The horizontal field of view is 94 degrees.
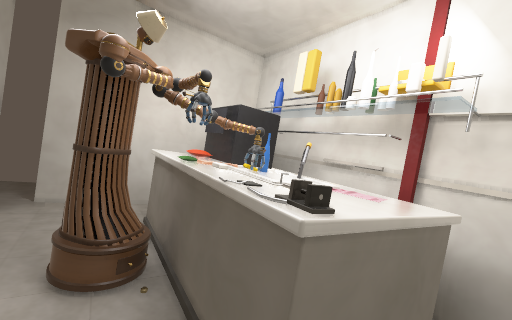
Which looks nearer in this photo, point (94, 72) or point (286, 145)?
point (94, 72)

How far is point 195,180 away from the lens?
162.1cm

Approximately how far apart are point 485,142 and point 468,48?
709mm

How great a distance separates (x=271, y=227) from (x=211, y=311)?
0.663m

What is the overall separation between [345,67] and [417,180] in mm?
1494

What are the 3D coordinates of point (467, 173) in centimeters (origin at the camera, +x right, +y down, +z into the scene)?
(155.1, 9.9, 175.2)

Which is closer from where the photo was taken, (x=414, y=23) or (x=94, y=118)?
(x=94, y=118)

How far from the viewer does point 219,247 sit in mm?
1224

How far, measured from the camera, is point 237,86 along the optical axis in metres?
4.021

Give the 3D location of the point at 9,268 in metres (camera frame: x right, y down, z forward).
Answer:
(-1.609, 0.708, 1.559)

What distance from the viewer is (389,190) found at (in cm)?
219.3

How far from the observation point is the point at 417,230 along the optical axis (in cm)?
122.3

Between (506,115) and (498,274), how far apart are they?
3.472ft

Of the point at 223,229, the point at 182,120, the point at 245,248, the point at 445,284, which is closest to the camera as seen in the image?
the point at 245,248

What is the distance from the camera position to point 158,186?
2.477 metres

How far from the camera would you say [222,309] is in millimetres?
1126

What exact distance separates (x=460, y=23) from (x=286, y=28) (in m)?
1.877

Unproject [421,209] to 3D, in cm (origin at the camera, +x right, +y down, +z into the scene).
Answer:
(99.6, 29.8, 143.8)

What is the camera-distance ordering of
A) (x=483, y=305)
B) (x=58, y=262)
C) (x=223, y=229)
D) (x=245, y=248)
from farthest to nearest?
1. (x=483, y=305)
2. (x=58, y=262)
3. (x=223, y=229)
4. (x=245, y=248)

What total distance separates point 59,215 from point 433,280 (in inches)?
131.59

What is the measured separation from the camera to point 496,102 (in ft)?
5.284

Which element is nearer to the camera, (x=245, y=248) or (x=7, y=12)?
(x=245, y=248)

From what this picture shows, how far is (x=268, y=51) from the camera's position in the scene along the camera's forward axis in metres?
3.939
